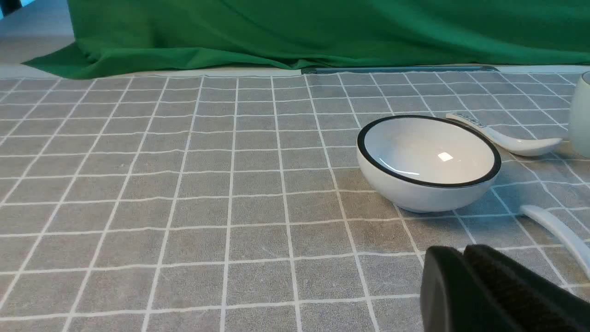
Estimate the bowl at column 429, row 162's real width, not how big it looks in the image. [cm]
10.9 cm.
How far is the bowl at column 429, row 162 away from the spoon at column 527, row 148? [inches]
4.7 in.
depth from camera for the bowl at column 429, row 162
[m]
0.382 m.
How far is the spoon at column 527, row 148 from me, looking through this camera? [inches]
16.6 in.
